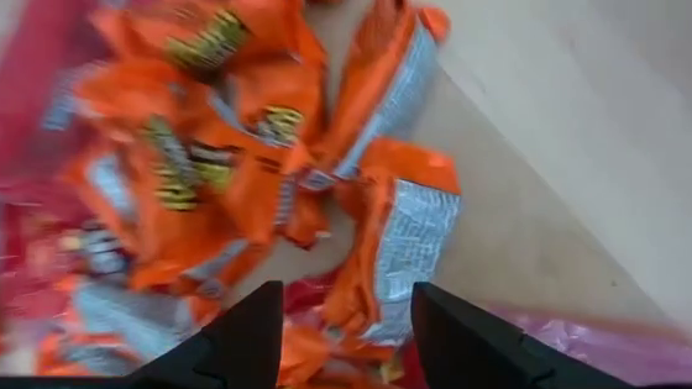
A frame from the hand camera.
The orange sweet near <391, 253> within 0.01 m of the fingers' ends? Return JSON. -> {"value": false}
